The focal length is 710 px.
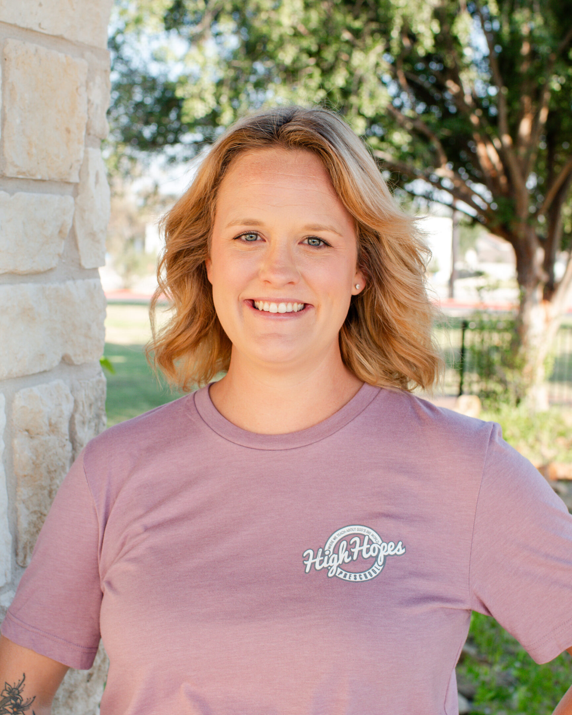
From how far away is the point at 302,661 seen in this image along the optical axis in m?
1.29

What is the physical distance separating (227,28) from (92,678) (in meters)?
6.86

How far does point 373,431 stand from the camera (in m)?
1.53

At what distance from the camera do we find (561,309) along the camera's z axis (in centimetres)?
902

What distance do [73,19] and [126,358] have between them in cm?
1155

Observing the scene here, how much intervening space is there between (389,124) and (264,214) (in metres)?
7.03

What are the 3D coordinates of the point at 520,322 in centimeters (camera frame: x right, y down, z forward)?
(285, -42, 860)

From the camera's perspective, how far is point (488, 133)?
8625 millimetres

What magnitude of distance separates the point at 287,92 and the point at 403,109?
2.27 m

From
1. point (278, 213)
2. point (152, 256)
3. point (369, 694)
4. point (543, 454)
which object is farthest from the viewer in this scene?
point (152, 256)

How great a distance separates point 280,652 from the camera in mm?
1300

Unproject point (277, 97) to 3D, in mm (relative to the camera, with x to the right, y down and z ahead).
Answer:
(-80, -2571, 7023)

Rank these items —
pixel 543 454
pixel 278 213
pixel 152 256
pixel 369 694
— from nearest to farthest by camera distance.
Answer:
1. pixel 369 694
2. pixel 278 213
3. pixel 543 454
4. pixel 152 256

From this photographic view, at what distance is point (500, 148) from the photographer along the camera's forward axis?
8.59m

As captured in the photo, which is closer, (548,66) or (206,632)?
(206,632)

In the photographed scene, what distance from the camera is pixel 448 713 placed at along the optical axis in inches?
56.4

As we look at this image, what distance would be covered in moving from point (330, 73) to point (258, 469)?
21.6ft

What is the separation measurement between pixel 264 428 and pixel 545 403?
7.68 m

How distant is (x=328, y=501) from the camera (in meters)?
1.42

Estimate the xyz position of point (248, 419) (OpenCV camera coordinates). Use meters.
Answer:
(-0.08, 0.14, 1.59)

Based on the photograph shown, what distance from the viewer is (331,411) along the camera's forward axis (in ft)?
5.27

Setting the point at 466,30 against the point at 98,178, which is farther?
the point at 466,30

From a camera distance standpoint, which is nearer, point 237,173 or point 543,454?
point 237,173
